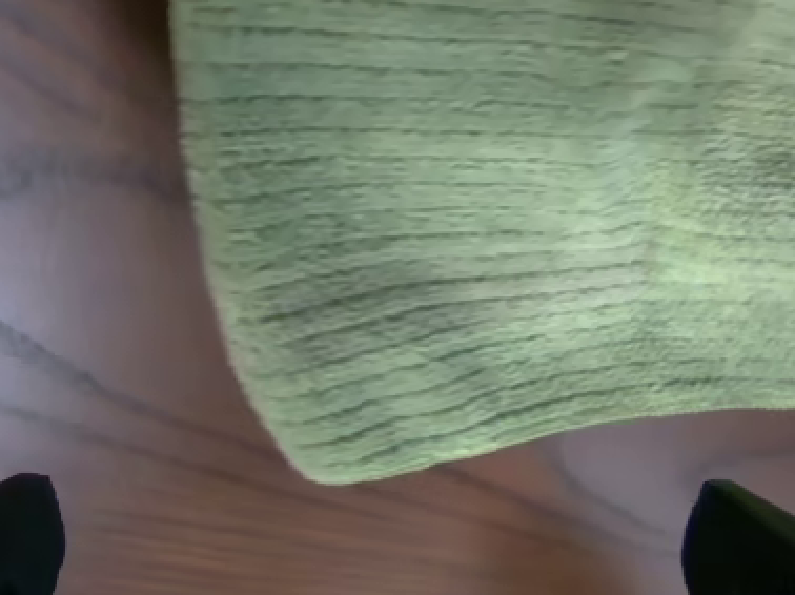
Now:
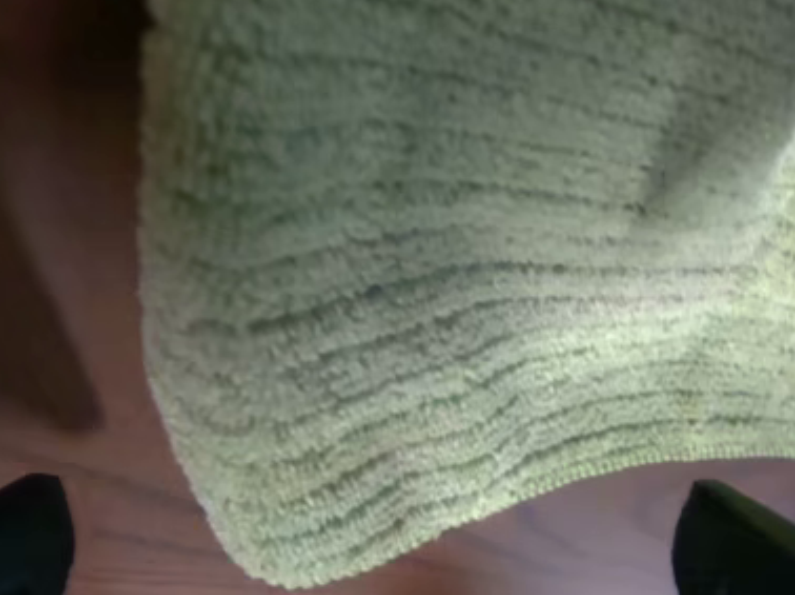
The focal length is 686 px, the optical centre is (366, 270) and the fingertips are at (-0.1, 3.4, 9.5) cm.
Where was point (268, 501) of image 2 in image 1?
[296, 420]
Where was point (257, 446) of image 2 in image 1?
[281, 386]
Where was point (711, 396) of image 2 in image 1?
[664, 363]
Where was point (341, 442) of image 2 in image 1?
[335, 388]
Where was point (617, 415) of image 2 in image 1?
[582, 384]
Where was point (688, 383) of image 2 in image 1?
[641, 356]
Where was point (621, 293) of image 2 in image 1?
[540, 290]
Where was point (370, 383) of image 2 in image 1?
[346, 353]
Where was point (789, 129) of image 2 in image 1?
[615, 165]
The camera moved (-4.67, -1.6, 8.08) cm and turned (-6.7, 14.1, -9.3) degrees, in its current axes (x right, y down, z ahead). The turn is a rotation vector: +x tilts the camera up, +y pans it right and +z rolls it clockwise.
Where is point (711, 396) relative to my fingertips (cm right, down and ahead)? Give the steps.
Same point in image 1: (664, 363)
Lens distortion: small
Corrected for the turn = (664, 363) rotated by (6.7, -14.1, 9.3) degrees = (467, 309)
Shift in x = 467 - 711 = -244 px
Pixels from centre = 467 - 366 = 101 px
Depth = (focal length * move right - pixels from centre * move ahead) / shift = (686 * (-4.67) - 101 * 8.08) / (-244) = (-3203.62 - 816.08) / (-244) = -4019.7 / (-244) = 16.5 cm
Right of the camera = (x - centre x) * depth / focal length = (711 - 366) * 16.5 / 686 = 8.3 cm
Down from the camera = (y - centre y) * depth / focal length = (396 - 270) * 16.5 / 686 = 3.0 cm
Offset = (right, down, depth) - fingertips = (8.3, 3.0, 16.5) - (-0.1, 3.4, 9.5) = (8.4, -0.4, 7.0) cm
Would closing now pinch that exact spot? no
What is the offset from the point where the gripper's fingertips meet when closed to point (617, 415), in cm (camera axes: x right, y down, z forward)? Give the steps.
Same point in image 1: (582, 384)
Lens distortion: small
Corrected for the turn = (582, 384) rotated by (6.7, -14.1, 9.3) degrees = (392, 318)
Shift in x = 392 - 617 = -225 px
Pixels from centre = 392 - 366 = 26 px
Depth = (focal length * move right - pixels from centre * move ahead) / shift = (686 * (-4.67) - 26 * 8.08) / (-225) = (-3203.62 - 210.08) / (-225) = -3413.7 / (-225) = 15.2 cm
Right of the camera = (x - centre x) * depth / focal length = (617 - 366) * 15.2 / 686 = 5.6 cm
Down from the camera = (y - centre y) * depth / focal length = (415 - 270) * 15.2 / 686 = 3.2 cm
Offset = (right, down, depth) - fingertips = (5.6, 3.2, 15.2) - (-0.1, 3.4, 9.5) = (5.7, -0.2, 5.7) cm
Would closing now pinch that exact spot? no
